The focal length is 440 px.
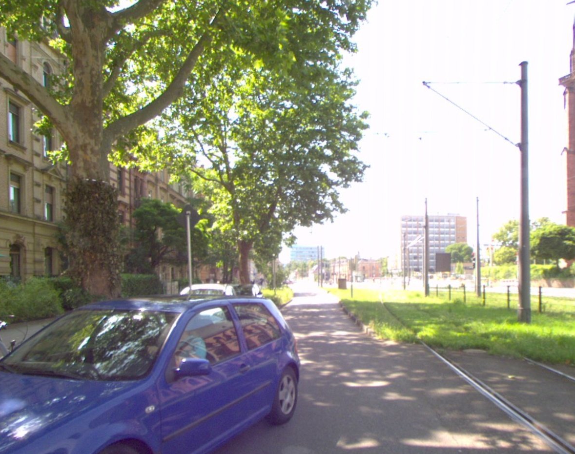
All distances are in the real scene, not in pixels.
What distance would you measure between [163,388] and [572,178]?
80477mm

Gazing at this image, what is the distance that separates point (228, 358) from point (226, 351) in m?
0.14

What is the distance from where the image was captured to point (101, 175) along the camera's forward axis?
7.79 metres

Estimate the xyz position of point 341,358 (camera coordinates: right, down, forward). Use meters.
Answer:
(1.15, 2.77, 8.98)

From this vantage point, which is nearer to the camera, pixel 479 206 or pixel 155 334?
pixel 155 334

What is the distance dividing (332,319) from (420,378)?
35.1ft

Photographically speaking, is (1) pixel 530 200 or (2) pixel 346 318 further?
(2) pixel 346 318

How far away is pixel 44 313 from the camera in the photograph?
1613 cm

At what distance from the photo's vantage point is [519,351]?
8643mm

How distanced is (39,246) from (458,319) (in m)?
23.1

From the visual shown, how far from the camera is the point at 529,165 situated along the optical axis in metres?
12.6

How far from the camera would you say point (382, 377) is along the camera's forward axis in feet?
23.6

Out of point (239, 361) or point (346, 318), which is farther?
point (346, 318)

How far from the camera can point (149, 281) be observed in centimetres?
2615

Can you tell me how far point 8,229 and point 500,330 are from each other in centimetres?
2377

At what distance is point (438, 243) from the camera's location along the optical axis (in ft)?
180

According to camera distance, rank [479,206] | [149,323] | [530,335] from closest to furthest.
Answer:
[149,323]
[530,335]
[479,206]

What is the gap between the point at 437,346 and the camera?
9.55 meters

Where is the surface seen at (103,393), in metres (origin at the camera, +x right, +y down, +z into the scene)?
(-1.26, 1.14, 2.95)

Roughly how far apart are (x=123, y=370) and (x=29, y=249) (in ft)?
81.3

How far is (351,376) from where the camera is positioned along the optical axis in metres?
7.33

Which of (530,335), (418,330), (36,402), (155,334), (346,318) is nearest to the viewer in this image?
(36,402)

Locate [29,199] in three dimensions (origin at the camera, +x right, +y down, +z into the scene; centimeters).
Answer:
(-1439, -132, 2577)
